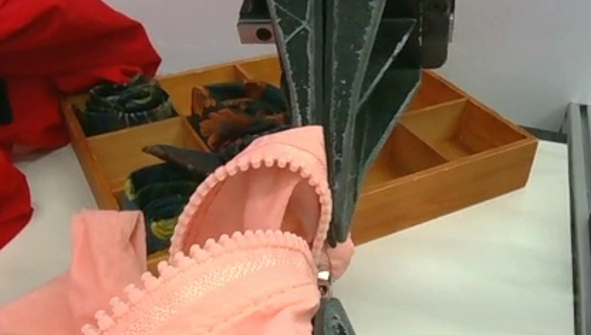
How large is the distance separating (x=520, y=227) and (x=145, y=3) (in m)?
0.53

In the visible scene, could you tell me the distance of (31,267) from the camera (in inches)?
17.97

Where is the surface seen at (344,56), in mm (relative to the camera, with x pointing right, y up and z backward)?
(14, 30, -174)

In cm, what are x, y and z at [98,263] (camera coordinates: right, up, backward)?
(-11.1, -5.5, -34.9)

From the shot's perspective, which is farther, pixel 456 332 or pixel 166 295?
pixel 456 332

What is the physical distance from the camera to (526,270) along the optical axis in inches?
17.80

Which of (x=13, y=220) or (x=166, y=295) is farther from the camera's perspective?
(x=13, y=220)

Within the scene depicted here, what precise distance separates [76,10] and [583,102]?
522mm

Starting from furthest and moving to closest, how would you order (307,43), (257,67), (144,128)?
(257,67), (144,128), (307,43)

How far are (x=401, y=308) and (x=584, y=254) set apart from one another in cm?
16.1

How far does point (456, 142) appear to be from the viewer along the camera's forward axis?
0.59 metres

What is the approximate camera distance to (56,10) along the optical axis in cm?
47.8

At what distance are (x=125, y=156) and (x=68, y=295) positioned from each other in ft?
0.61

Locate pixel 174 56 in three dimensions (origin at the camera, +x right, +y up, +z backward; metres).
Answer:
(-0.154, 0.140, -0.807)

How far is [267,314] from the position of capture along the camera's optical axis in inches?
4.40

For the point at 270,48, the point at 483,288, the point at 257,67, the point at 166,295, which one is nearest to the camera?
the point at 166,295

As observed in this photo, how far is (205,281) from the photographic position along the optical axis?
0.366 ft

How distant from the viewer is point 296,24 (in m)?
0.18

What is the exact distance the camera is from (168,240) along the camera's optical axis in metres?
0.39

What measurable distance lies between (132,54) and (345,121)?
0.45 meters

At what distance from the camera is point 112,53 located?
0.56m

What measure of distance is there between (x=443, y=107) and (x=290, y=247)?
473mm

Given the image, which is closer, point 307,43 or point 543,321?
point 307,43
